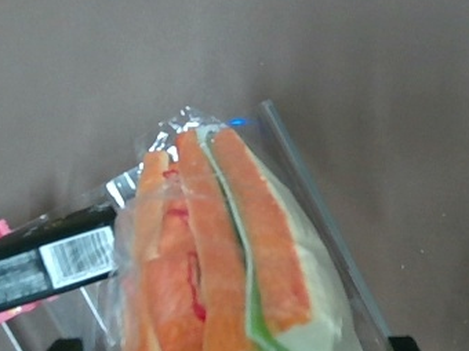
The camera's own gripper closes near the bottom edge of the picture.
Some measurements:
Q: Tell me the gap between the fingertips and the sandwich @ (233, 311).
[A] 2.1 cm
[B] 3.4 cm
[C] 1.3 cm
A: [B]
